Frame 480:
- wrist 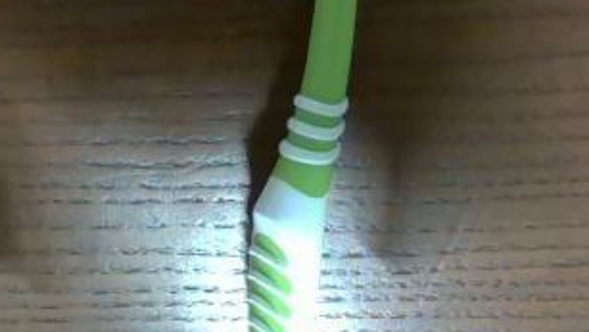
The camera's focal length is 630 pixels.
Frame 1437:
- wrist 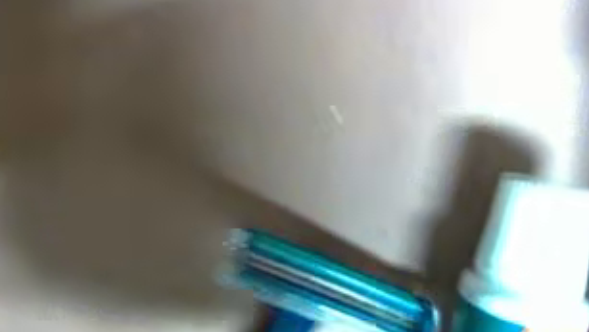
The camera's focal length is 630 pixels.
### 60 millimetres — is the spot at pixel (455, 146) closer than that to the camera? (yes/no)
no

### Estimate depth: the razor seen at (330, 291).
117 millimetres

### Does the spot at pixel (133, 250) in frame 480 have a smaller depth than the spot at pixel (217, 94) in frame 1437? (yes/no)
yes

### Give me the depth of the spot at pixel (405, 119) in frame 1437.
127 millimetres

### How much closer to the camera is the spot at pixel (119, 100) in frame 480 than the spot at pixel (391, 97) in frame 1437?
31 millimetres

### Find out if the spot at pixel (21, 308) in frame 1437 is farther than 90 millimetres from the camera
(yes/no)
yes

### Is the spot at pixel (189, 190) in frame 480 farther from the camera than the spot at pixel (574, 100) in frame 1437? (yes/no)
no

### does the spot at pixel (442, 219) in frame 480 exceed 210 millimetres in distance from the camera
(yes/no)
no

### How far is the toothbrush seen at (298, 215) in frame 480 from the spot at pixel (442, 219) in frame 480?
26 millimetres

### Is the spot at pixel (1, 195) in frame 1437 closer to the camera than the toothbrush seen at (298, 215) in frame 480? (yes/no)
no

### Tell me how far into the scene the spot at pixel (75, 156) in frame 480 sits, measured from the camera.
98 millimetres

